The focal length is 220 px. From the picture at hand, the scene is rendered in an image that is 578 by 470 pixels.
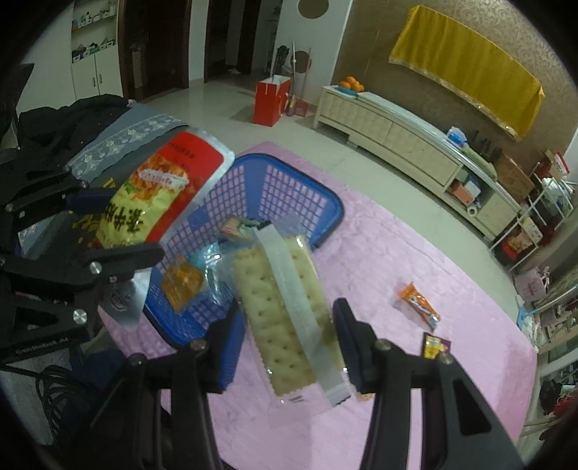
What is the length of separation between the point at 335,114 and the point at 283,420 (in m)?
1.720

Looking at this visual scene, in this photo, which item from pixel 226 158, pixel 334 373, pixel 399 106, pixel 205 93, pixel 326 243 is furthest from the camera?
pixel 205 93

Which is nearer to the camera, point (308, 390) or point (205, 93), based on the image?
point (308, 390)

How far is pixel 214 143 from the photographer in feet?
0.412

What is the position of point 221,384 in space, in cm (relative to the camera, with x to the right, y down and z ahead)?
(-2.3, 4.8, 6.2)

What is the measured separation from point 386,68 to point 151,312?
196.5 centimetres

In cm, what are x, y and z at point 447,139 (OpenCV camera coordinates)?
(106.4, -71.3, 109.5)

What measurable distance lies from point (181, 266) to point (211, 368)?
0.779ft

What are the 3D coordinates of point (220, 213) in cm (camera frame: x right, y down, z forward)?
(-11.4, -5.2, 34.5)

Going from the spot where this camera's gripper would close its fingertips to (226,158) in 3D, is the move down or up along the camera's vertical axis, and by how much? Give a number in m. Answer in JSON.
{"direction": "up", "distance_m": 0.092}

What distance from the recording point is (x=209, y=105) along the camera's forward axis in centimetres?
167.7

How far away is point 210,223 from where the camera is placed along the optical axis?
33.7 centimetres

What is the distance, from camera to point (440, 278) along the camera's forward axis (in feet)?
1.300

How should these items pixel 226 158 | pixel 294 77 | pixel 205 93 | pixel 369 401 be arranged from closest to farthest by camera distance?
1. pixel 226 158
2. pixel 369 401
3. pixel 294 77
4. pixel 205 93

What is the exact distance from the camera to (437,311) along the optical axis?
0.349 m

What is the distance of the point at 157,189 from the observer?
0.115m

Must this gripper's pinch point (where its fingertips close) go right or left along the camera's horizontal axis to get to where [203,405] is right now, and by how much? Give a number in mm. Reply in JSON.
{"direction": "left", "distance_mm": 26}

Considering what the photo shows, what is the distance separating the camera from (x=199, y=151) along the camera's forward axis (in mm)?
122

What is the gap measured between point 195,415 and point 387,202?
135.0 centimetres

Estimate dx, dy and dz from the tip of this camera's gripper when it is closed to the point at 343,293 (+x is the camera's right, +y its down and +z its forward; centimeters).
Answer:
(8.5, 4.2, 21.7)

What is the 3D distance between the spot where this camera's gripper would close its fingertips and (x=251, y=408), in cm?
20.5

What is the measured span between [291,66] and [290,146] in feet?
3.072

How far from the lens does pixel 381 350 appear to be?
0.070 meters

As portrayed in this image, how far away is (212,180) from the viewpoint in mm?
130

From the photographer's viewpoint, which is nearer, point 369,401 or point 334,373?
point 334,373

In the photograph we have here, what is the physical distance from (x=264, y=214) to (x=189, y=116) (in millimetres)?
1757

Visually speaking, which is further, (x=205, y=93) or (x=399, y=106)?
(x=205, y=93)
